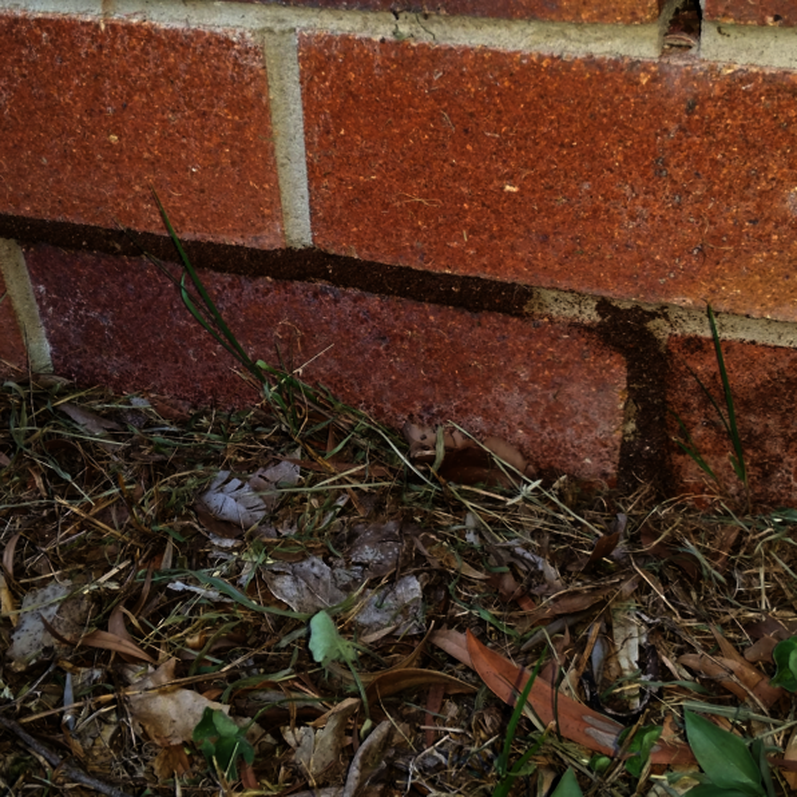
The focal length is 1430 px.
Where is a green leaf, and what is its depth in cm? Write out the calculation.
Location: (722, 756)
Edge pixels: (686, 712), (758, 793)
Size in pixels = √((758 - 686)² + (793 - 712)²) = 108 px
Physical size ≈ 3.4 cm
Depth = focal length × physical size / size in pixels = 1430 × 3.4 / 108 = 45.0 cm
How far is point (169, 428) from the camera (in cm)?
59.5
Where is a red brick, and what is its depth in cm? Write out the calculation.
Location: (340, 355)
Edge pixels: (43, 302), (621, 403)
Size in pixels = √((621 - 43)² + (403 - 302)²) = 587 px
Physical size ≈ 23.3 cm
Depth = focal length × physical size / size in pixels = 1430 × 23.3 / 587 = 56.8 cm
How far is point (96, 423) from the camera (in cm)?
59.9
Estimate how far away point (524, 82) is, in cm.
48.5
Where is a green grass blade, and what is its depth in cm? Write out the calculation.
Location: (206, 296)
Edge pixels: (153, 189), (260, 380)
Size in pixels = √((260 - 153)² + (380 - 189)²) = 219 px
Physical size ≈ 8.5 cm
Depth = focal length × physical size / size in pixels = 1430 × 8.5 / 219 = 55.5 cm
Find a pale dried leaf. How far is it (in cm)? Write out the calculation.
Location: (167, 708)
Edge pixels: (129, 694), (228, 713)
Size in pixels = √((228 - 129)² + (713 - 694)²) = 101 px
Physical size ≈ 3.4 cm
Depth = focal length × physical size / size in pixels = 1430 × 3.4 / 101 = 48.1 cm
